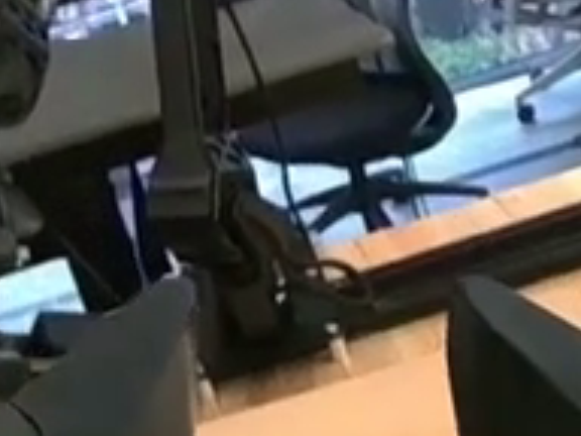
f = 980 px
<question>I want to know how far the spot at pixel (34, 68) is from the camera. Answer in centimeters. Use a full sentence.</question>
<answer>The camera is separated from the spot at pixel (34, 68) by 56.8 cm.</answer>
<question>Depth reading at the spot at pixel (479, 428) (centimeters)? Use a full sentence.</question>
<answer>From the viewpoint of this photo, the spot at pixel (479, 428) is 9.8 cm away.</answer>
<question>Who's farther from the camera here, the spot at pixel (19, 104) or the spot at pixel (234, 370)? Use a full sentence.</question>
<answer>Of the pair the spot at pixel (19, 104) and the spot at pixel (234, 370), the one farther out is the spot at pixel (234, 370).</answer>
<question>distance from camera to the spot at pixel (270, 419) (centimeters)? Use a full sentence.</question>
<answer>By my estimate, the spot at pixel (270, 419) is 43.7 cm from the camera.</answer>
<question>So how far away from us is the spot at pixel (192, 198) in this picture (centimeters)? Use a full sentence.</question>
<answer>The camera is separated from the spot at pixel (192, 198) by 71.8 cm.</answer>
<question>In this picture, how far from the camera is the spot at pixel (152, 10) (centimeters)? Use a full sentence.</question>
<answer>The estimated depth of the spot at pixel (152, 10) from the camera is 71.5 cm.</answer>
